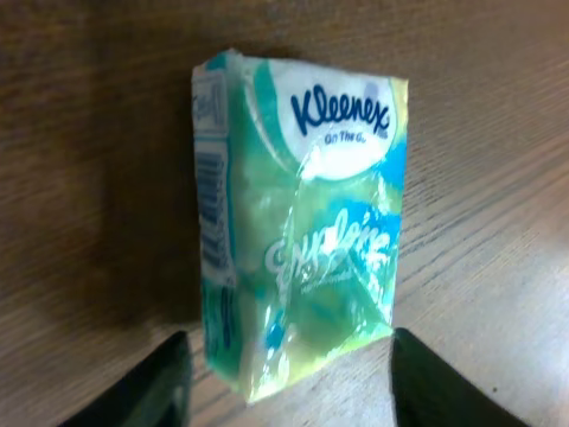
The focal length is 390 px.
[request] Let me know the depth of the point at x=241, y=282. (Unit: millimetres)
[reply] It's 81 millimetres away.
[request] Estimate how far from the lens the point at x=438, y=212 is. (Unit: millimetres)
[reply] It's roughly 162 millimetres from the lens.
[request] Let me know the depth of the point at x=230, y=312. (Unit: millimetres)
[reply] The point at x=230, y=312 sits about 85 millimetres away.
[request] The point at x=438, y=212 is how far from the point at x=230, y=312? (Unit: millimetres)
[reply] I'd say 112 millimetres.
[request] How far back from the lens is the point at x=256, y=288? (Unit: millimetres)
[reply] It's about 81 millimetres away.
